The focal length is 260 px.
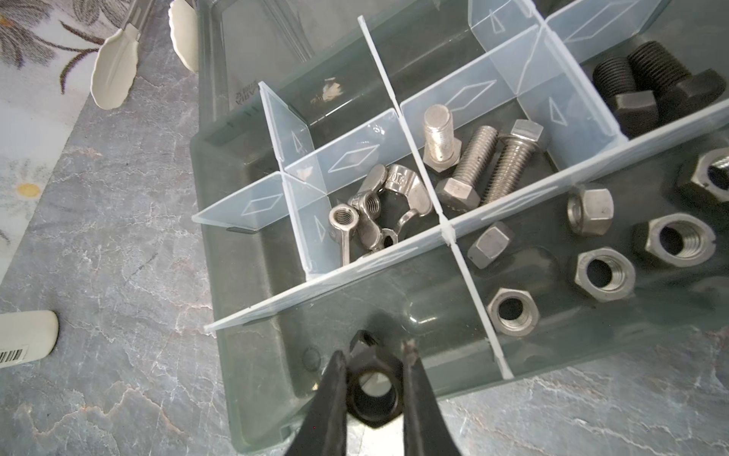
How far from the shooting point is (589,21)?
0.12 m

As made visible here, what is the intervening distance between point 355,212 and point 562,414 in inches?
6.03

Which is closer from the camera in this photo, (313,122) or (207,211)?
(207,211)

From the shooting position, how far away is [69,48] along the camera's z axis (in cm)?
35.6

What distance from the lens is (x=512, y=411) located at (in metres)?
0.14

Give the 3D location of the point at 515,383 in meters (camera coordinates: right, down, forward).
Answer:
(0.080, 0.087, 0.145)

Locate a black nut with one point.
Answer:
(373, 388)

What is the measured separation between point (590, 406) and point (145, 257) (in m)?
0.37

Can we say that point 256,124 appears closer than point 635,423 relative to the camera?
No

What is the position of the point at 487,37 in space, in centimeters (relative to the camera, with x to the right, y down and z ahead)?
(7.3, -10.9, 16.5)

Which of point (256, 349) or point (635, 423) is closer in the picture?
point (635, 423)

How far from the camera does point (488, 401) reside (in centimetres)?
14.8

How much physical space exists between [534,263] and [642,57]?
117 mm

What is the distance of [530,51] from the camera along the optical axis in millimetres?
125

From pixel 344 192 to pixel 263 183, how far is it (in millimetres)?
60

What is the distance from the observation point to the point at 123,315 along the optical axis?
258 millimetres

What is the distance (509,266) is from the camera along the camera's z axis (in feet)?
0.50

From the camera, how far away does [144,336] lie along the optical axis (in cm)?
24.4
